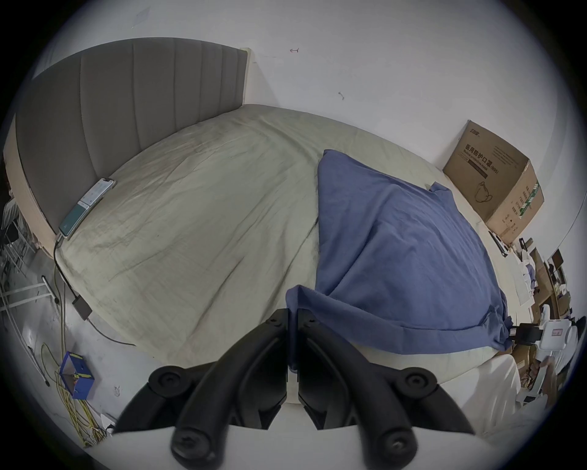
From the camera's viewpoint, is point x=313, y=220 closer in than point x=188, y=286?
nope
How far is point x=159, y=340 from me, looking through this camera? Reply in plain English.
Around 11.1 cm.
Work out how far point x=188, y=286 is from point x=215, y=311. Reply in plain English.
roughly 4.1 cm
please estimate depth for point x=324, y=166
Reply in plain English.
Looks like 36.1 cm.
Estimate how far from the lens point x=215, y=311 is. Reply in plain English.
Somewhere near 14.6 cm.
